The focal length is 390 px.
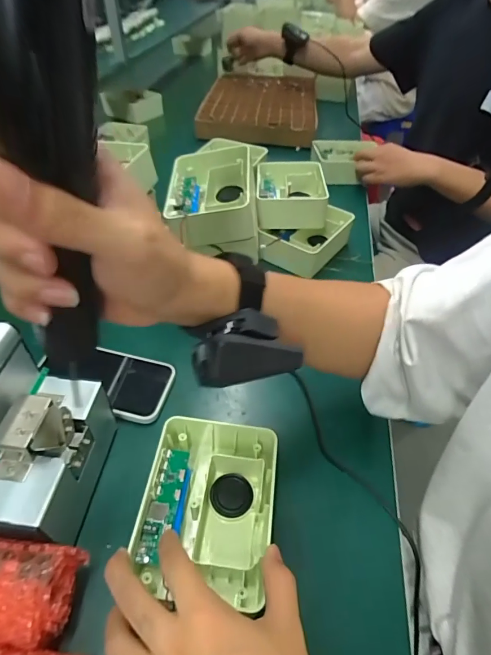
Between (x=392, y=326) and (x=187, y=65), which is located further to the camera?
(x=187, y=65)

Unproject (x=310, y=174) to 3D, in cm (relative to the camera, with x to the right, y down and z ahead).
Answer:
(10.6, -25.2, 64.5)

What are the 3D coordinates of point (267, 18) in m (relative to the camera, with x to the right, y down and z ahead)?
(0.069, -0.963, 1.222)

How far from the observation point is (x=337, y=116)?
1.165 meters

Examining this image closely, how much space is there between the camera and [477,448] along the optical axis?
28.8cm

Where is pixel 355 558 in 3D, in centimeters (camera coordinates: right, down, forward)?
(10.1, 21.1, 36.0)

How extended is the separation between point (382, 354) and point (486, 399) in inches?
3.28

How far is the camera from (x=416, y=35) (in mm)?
887

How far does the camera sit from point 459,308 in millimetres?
270

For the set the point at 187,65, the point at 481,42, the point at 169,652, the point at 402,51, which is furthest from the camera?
the point at 187,65

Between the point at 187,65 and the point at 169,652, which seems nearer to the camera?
the point at 169,652

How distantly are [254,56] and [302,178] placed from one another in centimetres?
64.6

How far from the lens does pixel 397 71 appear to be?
948 millimetres

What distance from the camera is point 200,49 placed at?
1.650 m

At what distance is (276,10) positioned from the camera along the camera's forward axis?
1211mm

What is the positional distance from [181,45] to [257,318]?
1.808 m

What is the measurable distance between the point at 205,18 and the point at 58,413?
9.010ft

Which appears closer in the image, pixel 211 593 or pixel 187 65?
pixel 211 593

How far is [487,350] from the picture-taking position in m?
0.272

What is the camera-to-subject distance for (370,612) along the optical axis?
0.326 m

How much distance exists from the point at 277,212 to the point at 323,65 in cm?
66.4

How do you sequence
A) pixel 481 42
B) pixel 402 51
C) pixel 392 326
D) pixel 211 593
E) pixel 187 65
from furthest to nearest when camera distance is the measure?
pixel 187 65, pixel 402 51, pixel 481 42, pixel 392 326, pixel 211 593

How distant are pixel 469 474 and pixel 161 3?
2.772 meters
